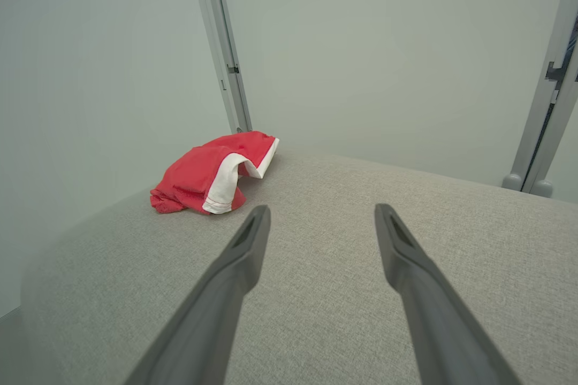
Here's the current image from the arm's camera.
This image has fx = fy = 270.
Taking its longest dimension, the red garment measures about 20.3 cm.
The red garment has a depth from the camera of 37.6 cm.
